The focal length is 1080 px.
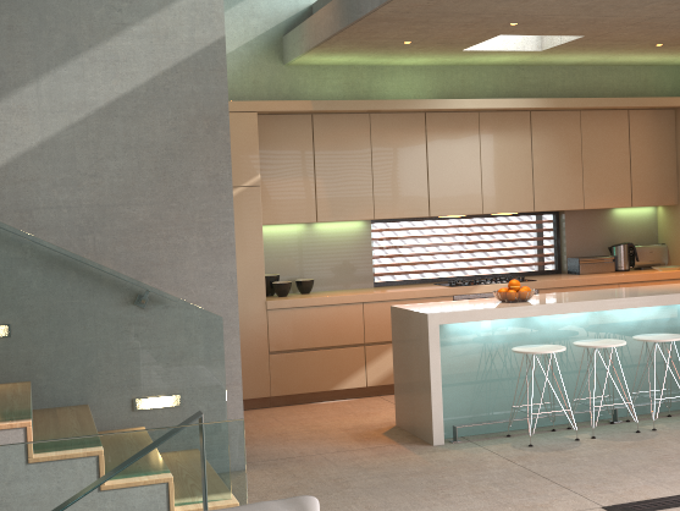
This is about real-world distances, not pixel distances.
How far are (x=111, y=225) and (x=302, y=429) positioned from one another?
2.35 meters

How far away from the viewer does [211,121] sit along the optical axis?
6881 mm

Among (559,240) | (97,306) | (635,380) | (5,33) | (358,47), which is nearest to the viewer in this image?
(97,306)

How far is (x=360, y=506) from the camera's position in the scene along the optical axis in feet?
19.6

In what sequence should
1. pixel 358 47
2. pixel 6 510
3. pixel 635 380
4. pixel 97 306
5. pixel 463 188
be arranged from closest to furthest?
1. pixel 6 510
2. pixel 97 306
3. pixel 635 380
4. pixel 358 47
5. pixel 463 188

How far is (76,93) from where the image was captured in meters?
6.66

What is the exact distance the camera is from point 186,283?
22.5ft

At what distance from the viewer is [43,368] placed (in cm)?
537

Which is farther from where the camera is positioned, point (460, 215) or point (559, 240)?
point (559, 240)

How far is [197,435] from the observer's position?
3440mm

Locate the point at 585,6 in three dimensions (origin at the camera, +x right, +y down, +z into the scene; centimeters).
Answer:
(169, -171, 729)

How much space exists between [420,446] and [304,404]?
6.82 feet

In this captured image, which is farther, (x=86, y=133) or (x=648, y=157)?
(x=648, y=157)

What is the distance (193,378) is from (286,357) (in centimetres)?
361

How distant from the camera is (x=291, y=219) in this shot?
937 cm

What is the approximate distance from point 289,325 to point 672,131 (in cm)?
427

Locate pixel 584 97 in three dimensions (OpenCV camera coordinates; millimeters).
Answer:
(2421, -1569, 10534)

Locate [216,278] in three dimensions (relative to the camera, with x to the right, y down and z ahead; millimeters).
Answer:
(-777, 141, 6920)

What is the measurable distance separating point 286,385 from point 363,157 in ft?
6.88

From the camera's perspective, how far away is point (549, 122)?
10.0 m

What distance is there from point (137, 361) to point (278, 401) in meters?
3.82

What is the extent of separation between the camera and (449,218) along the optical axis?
10.3 meters

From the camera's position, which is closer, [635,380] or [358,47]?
[635,380]
